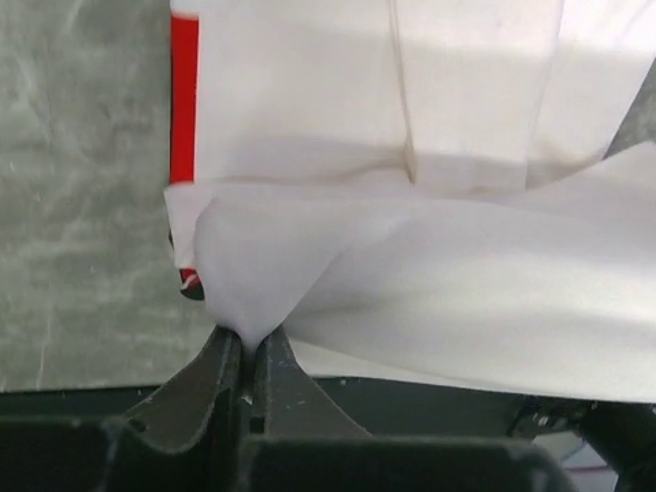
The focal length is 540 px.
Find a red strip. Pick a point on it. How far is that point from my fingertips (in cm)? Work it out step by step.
Where the fingertips would meet: at (256, 329), depth ≈ 14.9 cm
Red strip: at (184, 28), depth ≈ 20.6 cm
Ahead = object depth − fingertip depth = 20.6 − 14.9 = 5.7 cm
Right of the fingertips ≈ -3.0 cm
Down from the fingertips ≈ -10.9 cm
Distance = √(ahead² + right² + down²) = √(5.7² + (-3.0)² + (-10.9)²) = 12.7 cm
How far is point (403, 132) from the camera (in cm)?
26.8
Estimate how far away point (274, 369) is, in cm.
10.3
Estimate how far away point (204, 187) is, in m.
0.24
